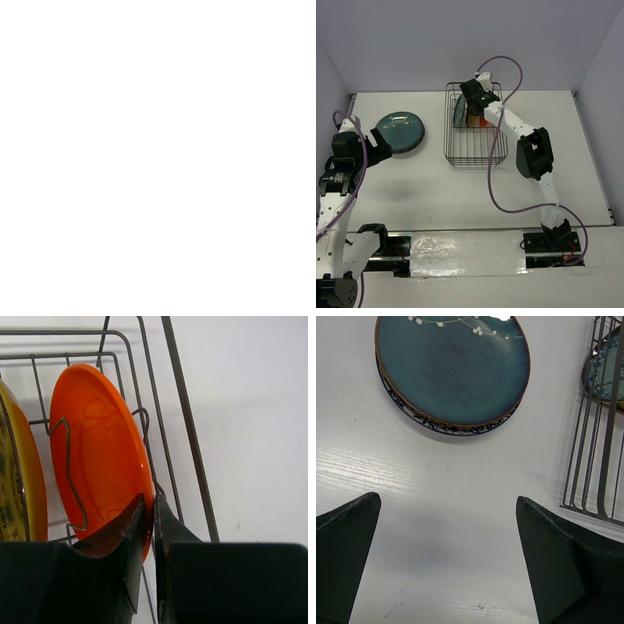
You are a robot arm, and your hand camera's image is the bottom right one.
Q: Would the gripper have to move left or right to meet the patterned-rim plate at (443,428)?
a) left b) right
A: a
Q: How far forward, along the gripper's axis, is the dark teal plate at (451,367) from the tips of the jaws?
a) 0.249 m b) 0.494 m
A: a
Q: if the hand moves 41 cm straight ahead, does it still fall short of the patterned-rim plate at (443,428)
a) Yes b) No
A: b
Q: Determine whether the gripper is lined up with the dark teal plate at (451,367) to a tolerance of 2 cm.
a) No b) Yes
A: a
